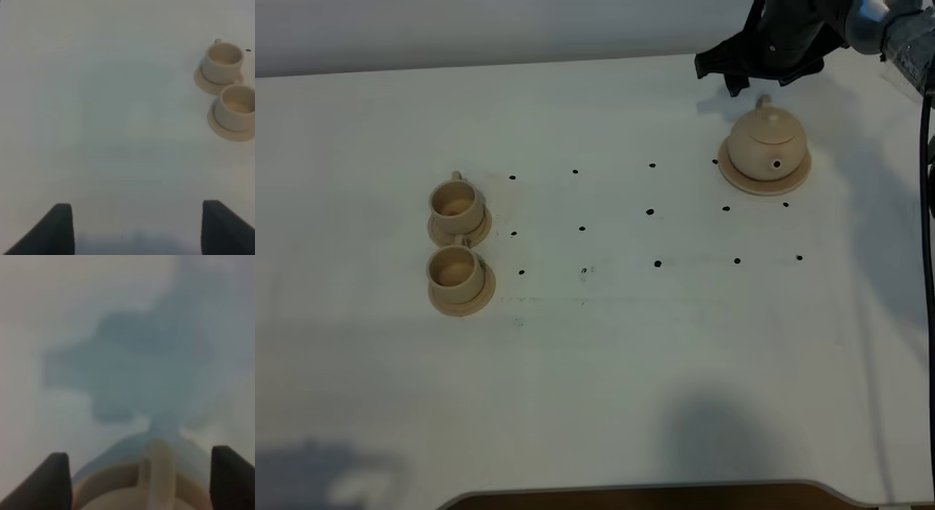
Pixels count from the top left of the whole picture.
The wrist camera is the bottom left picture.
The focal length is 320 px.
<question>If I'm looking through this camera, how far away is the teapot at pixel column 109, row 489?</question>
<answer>It's roughly 0.200 metres from the lens.</answer>
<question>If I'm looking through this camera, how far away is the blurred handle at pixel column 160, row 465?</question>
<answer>It's roughly 0.202 metres from the lens.</answer>
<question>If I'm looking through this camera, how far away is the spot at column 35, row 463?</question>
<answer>It's roughly 0.206 metres from the lens.</answer>
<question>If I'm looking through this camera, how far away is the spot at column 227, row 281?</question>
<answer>It's roughly 0.223 metres from the lens.</answer>
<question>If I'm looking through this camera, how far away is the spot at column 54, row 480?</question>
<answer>It's roughly 0.098 metres from the lens.</answer>
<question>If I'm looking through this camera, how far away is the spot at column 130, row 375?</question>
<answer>It's roughly 0.215 metres from the lens.</answer>
